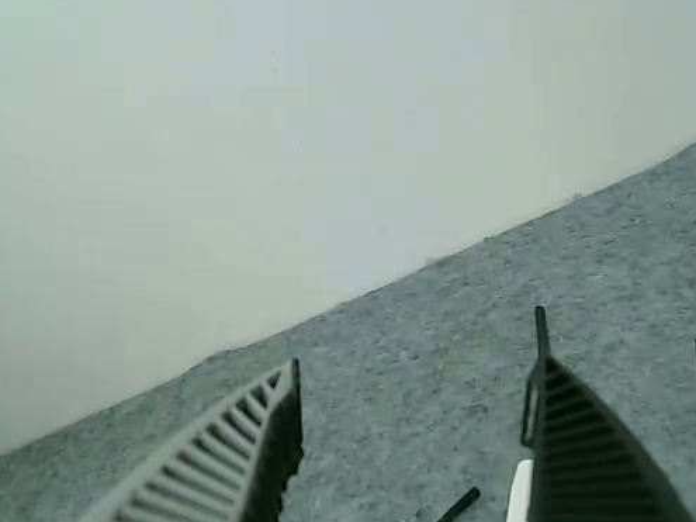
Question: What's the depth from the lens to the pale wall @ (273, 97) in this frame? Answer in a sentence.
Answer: The camera is 43.6 cm from the pale wall @ (273, 97).

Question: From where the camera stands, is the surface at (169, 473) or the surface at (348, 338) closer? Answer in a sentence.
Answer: That's the surface at (169, 473).

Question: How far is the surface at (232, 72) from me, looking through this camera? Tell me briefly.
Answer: Somewhere near 42.6 cm.

